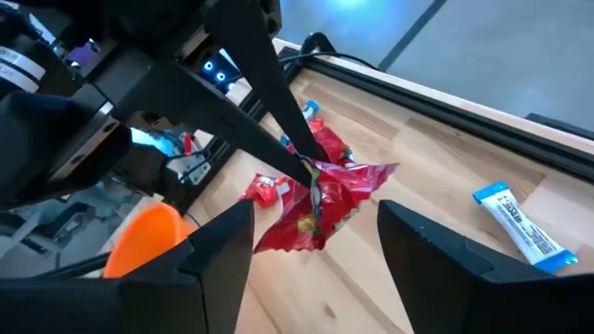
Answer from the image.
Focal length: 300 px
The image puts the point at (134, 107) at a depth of 10.3 cm.
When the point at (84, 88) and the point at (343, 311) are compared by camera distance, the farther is the point at (343, 311).
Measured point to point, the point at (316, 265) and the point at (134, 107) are 34.9 cm apart.
